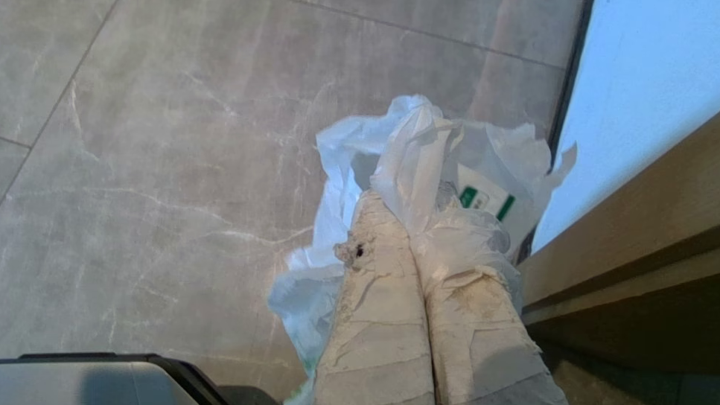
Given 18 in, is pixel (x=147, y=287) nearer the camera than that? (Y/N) N
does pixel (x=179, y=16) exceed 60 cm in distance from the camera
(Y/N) Y
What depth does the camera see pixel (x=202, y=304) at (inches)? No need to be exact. roughly 29 in
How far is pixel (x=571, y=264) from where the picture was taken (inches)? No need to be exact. roughly 17 in
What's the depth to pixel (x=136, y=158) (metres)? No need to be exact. roughly 0.83 m
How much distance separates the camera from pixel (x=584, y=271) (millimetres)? roughly 397 mm
